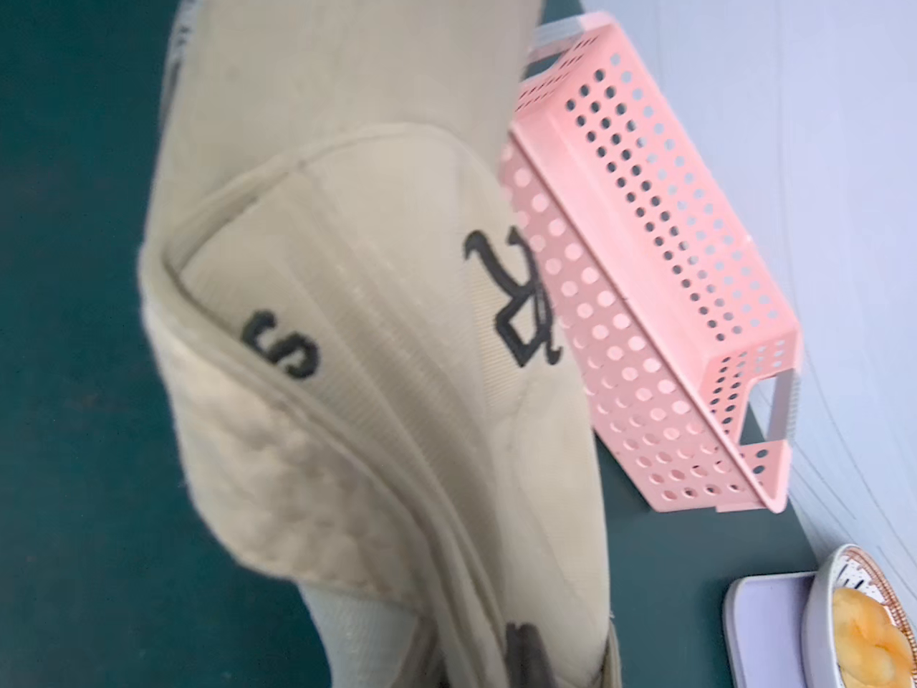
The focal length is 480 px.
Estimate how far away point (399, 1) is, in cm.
8.8
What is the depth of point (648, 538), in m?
0.358
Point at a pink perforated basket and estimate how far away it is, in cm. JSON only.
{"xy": [675, 316], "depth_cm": 46.4}
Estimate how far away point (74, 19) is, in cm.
21.1
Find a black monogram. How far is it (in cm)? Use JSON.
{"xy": [264, 319], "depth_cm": 7.1}
